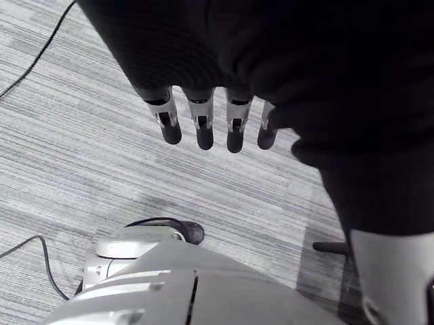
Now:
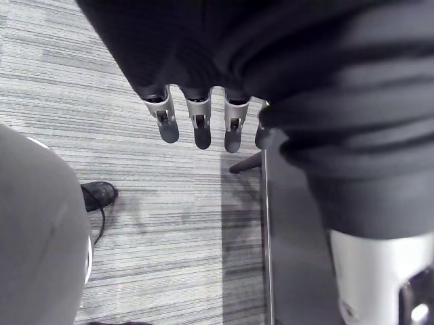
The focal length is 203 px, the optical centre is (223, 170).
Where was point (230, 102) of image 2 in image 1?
on the gripper
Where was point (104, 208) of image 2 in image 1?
hidden
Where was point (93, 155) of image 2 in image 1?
[195, 196]
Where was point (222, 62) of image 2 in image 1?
on the gripper
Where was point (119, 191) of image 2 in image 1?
[205, 235]
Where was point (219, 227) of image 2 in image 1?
hidden
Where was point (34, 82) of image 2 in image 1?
hidden
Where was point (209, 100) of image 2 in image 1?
on the gripper
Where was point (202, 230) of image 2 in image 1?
hidden
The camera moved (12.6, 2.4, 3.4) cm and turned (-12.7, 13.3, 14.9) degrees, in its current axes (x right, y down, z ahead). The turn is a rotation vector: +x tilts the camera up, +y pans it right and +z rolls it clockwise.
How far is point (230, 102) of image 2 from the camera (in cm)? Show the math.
Same point in image 1: it moves with the camera, so can't triangulate
Depth by eye ≈ 12.5 cm
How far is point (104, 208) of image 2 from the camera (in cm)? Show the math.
Same point in image 1: hidden, so can't triangulate
Depth by eye ≈ 51.5 cm
